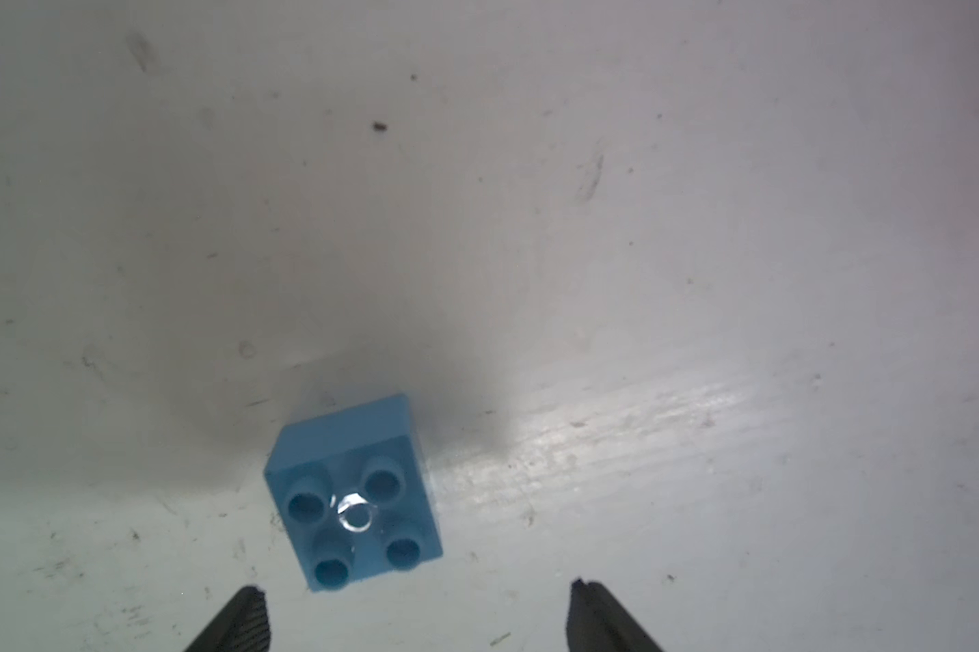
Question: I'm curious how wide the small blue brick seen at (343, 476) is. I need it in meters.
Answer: 0.030 meters

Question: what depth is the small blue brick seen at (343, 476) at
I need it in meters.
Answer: 0.095 meters

